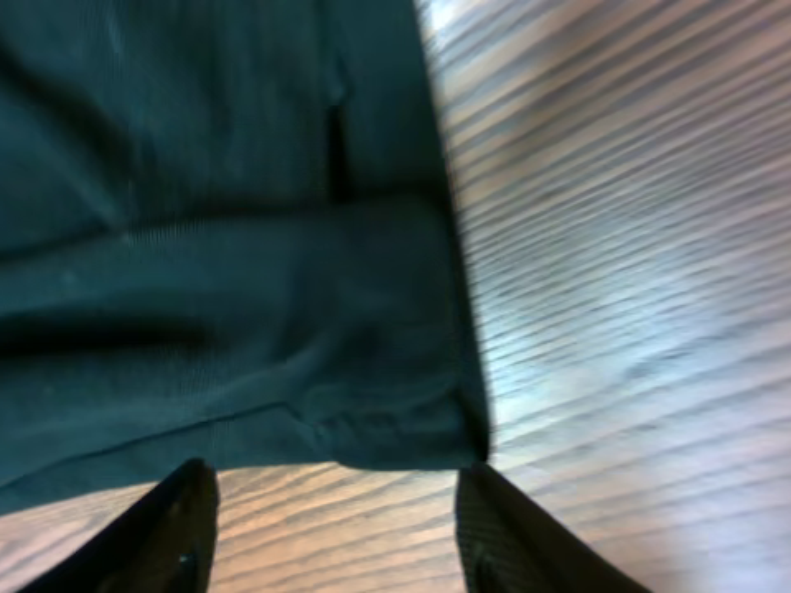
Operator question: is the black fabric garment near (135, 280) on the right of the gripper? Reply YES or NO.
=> NO.
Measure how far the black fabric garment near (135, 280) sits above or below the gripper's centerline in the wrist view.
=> Up 0.009 metres.
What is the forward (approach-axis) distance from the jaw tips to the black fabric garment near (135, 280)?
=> 0.074 metres.
